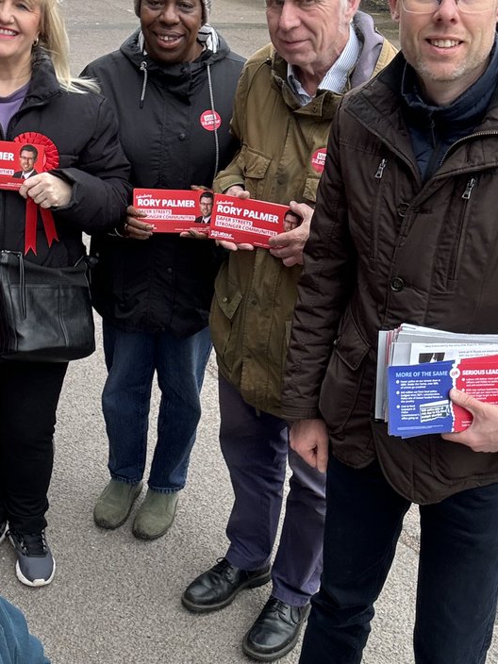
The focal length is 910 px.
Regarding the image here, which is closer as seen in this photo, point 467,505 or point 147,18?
point 467,505

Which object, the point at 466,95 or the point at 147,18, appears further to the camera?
the point at 147,18

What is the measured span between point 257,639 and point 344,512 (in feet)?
2.95

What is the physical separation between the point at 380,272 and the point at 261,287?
29.9 inches

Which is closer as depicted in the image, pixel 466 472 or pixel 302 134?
pixel 466 472

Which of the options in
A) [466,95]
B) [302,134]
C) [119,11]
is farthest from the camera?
[119,11]

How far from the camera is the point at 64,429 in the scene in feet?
13.6

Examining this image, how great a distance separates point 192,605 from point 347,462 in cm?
117

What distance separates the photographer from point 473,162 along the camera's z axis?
6.32ft

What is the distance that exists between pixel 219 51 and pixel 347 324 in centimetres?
130

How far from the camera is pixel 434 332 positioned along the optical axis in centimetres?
202

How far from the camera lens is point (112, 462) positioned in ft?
12.1

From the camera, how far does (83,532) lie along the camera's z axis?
357 cm

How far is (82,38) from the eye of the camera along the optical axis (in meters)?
10.1

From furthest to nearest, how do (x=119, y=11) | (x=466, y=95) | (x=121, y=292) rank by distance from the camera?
(x=119, y=11), (x=121, y=292), (x=466, y=95)

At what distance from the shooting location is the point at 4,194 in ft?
9.28

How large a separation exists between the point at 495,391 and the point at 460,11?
813mm

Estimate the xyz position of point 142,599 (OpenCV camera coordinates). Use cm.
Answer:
(-38, 95, 326)

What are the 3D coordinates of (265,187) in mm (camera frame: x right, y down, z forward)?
(50, -446, 2812)

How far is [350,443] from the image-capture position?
2294 millimetres

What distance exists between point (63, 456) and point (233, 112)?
176cm

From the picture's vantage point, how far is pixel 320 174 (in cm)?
273

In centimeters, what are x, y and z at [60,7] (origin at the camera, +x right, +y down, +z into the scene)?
(-64, -110, 303)
